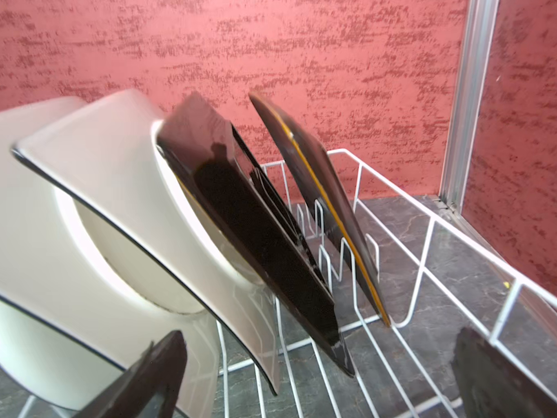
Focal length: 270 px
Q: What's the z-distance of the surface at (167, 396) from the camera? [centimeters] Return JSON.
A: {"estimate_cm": 9.6}
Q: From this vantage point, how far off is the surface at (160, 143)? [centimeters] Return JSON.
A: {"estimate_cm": 12.3}
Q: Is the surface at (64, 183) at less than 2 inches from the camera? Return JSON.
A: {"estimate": false}
